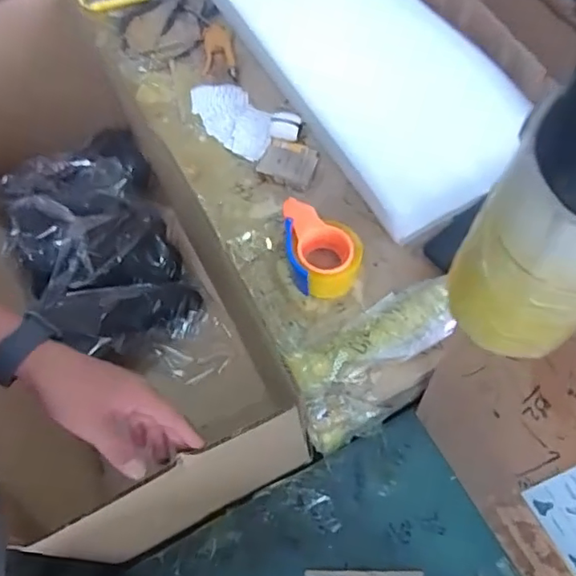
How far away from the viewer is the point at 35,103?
3.638 ft

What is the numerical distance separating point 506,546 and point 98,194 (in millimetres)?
841

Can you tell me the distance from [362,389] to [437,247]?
0.245 metres

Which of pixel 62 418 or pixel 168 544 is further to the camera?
pixel 168 544

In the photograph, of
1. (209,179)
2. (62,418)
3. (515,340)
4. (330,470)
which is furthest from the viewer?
(209,179)

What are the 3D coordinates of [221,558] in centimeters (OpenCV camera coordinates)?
(-8.9, 36.8, 70.4)

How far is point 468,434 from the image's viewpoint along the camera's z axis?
63.0 centimetres

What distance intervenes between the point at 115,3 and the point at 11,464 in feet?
2.980

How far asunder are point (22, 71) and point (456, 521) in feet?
3.495

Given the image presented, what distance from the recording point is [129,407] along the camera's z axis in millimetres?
496

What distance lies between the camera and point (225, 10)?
112.3 cm

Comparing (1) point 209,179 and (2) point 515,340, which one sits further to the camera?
(1) point 209,179

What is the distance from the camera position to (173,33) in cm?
110.5

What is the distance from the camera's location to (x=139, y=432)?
1.832ft

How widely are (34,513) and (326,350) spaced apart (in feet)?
1.287

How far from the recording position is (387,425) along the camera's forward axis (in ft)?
2.567

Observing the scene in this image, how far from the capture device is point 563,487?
46.1 cm

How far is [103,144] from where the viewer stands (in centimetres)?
112.8

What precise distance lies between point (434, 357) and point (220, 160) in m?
0.482

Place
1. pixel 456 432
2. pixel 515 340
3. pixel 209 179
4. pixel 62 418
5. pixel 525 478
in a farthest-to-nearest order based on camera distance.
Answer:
1. pixel 209 179
2. pixel 456 432
3. pixel 525 478
4. pixel 62 418
5. pixel 515 340

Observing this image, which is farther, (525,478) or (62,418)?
(525,478)

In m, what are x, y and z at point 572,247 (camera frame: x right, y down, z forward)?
(0.117, -0.015, 0.220)

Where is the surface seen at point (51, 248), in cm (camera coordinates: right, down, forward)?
(-40.8, -6.1, 99.2)
